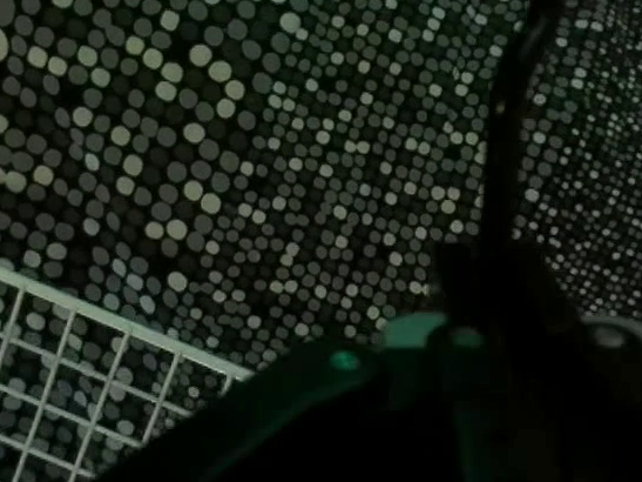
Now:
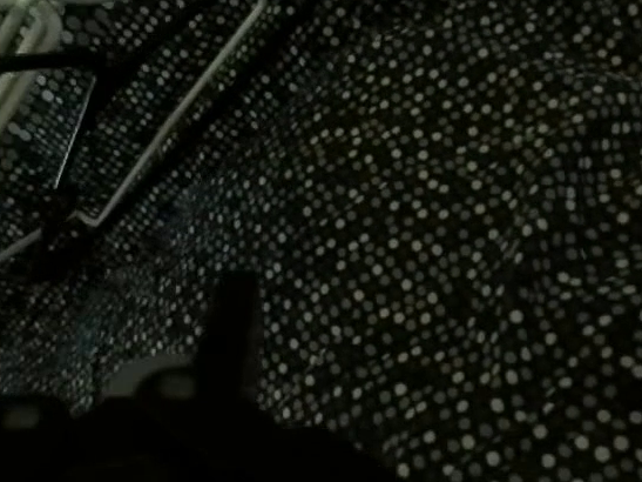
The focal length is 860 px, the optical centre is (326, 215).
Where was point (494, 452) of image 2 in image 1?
out of view
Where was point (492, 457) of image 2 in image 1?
out of view
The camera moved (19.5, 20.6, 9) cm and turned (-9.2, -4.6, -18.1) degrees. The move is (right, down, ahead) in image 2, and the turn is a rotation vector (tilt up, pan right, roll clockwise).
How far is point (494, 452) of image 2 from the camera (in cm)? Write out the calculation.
In image 1: out of view, so can't triangulate
Depth ≈ 30.0 cm
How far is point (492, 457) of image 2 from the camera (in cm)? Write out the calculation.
In image 1: out of view, so can't triangulate
Depth ≈ 29.9 cm
